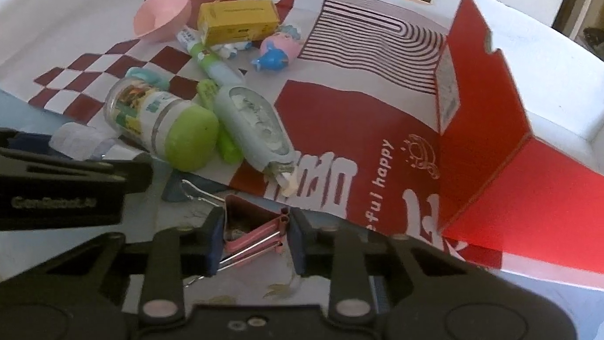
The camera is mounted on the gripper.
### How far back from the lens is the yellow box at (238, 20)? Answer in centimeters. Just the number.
28.4

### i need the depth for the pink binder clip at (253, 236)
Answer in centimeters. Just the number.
12.7

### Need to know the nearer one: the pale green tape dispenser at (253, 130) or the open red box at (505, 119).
open red box

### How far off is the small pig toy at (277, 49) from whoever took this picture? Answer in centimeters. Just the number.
28.8

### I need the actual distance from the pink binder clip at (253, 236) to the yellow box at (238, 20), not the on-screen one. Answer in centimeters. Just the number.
21.4

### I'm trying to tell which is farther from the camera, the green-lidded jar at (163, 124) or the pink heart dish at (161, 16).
pink heart dish

